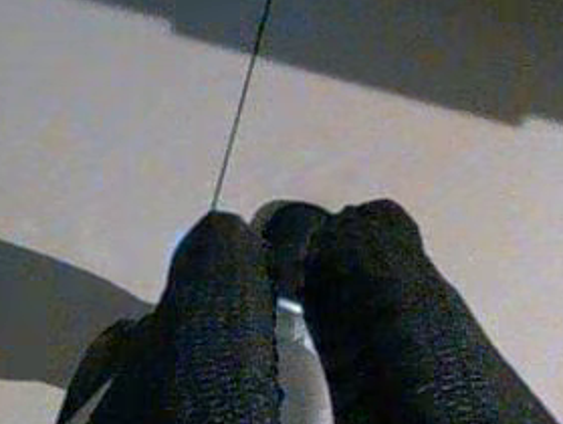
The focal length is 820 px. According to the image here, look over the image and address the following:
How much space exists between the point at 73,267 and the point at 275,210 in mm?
160

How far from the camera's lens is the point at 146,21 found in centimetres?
61.8

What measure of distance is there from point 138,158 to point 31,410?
0.21 metres

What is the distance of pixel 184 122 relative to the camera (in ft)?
2.03

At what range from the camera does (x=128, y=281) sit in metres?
0.62

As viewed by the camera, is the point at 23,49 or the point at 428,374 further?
the point at 23,49

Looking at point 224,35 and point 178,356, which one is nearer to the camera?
point 178,356

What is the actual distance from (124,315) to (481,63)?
1.084ft

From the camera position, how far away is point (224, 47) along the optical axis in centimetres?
61.9

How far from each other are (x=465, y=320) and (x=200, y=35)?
0.57m

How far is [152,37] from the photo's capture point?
619mm

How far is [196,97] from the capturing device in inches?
24.38

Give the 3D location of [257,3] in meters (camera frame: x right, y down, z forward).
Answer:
(-0.019, -0.160, 0.618)

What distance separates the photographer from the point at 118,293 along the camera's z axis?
2.035 feet

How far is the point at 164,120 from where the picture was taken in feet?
2.03

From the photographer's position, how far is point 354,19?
617mm

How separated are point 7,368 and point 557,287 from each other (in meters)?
0.42

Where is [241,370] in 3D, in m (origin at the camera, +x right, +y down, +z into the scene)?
(-0.003, 0.013, 0.068)

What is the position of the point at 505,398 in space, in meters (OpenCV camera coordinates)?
(0.018, 0.015, 0.068)

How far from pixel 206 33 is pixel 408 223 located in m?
0.55
